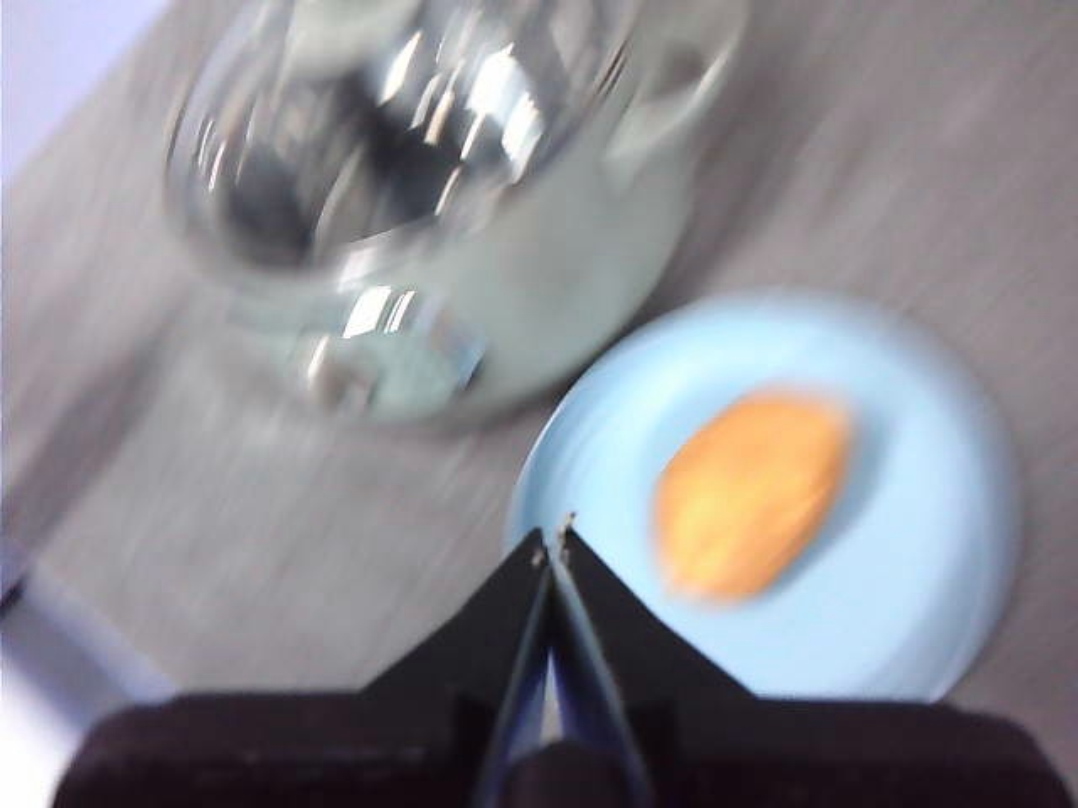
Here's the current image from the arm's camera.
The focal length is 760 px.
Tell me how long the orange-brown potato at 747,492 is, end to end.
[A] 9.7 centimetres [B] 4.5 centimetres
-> [A]
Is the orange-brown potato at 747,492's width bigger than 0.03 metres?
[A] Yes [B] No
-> [A]
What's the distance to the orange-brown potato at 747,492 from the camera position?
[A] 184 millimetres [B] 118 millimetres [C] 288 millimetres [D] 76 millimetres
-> [C]
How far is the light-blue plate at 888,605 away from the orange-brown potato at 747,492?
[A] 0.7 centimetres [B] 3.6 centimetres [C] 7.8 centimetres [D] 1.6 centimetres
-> [C]
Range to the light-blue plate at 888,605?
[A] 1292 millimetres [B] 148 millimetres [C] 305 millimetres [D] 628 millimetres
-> [C]
